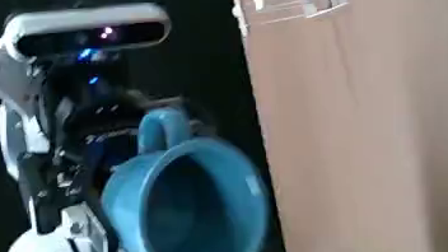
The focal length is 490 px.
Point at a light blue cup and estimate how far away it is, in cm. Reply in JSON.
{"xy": [185, 204], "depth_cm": 31.4}
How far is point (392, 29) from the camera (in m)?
0.760
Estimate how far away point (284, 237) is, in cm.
149.4
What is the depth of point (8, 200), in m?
1.368
